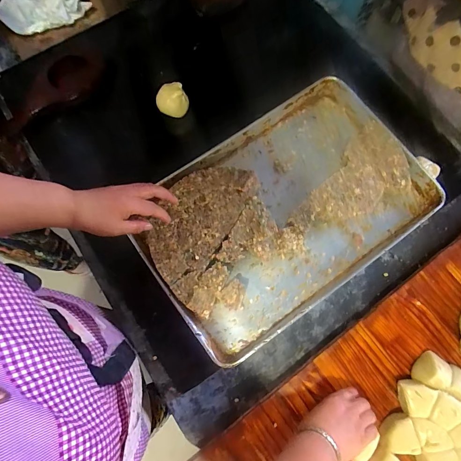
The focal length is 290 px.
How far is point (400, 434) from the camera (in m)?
0.48
